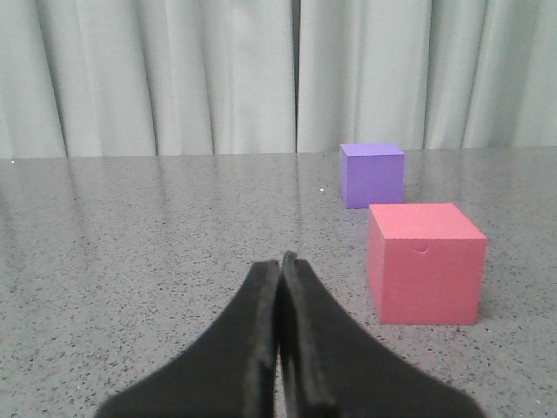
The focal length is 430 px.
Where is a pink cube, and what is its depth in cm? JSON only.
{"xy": [426, 248], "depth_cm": 25.9}
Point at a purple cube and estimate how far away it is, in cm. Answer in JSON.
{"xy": [372, 167], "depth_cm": 45.3}
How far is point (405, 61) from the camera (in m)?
0.638
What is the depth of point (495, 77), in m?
0.654
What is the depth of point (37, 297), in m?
0.323
